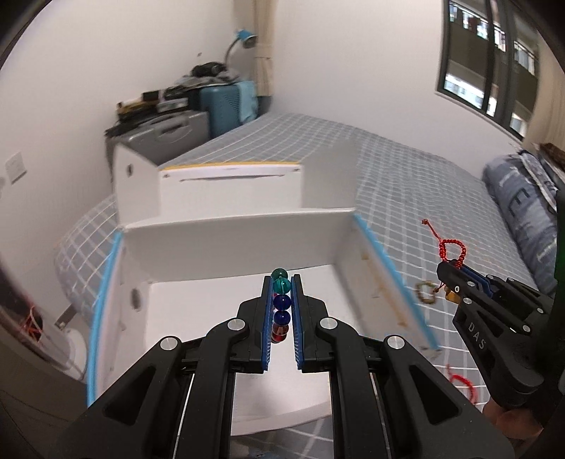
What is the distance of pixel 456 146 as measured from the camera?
878 mm

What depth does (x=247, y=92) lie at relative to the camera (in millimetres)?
1013

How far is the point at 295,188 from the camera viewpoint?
0.524 meters

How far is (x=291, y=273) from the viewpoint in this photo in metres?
0.363

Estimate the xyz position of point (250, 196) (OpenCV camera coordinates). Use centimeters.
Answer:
(-7.0, -8.2, 49.8)

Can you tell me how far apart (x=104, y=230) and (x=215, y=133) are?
76.7 centimetres

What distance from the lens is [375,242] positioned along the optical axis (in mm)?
268

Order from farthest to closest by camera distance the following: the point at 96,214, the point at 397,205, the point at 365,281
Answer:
the point at 397,205, the point at 96,214, the point at 365,281

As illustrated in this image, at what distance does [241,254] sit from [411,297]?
0.237 m

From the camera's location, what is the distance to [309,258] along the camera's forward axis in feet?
1.180

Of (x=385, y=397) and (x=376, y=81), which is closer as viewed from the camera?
(x=385, y=397)

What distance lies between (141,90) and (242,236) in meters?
0.968

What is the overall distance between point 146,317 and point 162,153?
69.2cm

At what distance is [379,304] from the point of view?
26.1 cm

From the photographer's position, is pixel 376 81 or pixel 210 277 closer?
pixel 210 277

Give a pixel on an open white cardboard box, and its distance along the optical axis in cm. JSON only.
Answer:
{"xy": [247, 243], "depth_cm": 30.3}

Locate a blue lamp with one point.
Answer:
(245, 37)

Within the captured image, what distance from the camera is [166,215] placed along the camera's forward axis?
1.477 ft

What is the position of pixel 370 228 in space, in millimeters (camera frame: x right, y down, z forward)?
(219, -8, 497)
